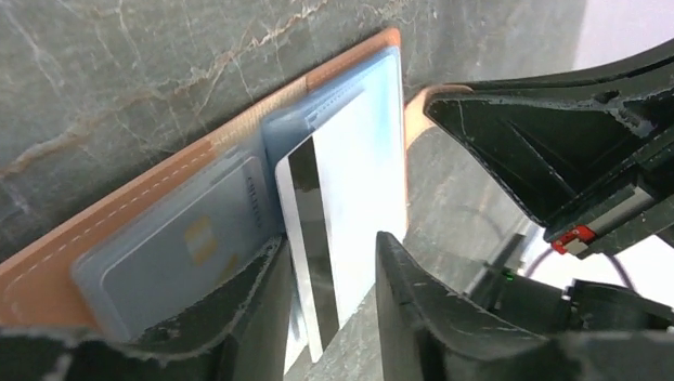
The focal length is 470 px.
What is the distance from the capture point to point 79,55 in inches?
3.66

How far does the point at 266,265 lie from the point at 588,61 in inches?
25.75

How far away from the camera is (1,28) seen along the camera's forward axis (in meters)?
0.08

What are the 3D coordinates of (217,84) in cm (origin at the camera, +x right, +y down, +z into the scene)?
(-3.2, -2.8, 12.4)

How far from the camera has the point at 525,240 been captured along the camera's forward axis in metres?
0.55

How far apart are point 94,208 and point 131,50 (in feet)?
0.12

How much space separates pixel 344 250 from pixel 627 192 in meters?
0.11

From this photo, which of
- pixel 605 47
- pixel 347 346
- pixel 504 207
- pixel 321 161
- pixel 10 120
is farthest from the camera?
pixel 605 47

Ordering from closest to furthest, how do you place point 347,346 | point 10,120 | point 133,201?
point 10,120
point 133,201
point 347,346

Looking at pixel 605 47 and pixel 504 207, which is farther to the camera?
pixel 605 47

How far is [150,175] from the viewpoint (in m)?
0.11

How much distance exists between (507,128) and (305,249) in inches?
4.44

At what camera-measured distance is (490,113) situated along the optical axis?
0.21 meters

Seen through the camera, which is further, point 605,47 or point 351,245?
point 605,47

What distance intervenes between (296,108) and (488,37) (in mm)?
195

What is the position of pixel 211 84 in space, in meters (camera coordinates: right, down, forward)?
(-0.033, -0.028, 0.122)

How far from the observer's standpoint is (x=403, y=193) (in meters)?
0.23

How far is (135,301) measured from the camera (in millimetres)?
112

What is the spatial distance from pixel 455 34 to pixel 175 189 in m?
0.19

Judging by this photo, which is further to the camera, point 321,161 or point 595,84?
point 595,84

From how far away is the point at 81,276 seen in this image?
0.331 feet

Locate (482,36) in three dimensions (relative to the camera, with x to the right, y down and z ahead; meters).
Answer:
(0.089, -0.094, 0.285)

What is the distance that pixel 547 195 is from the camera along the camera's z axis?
21.6 centimetres
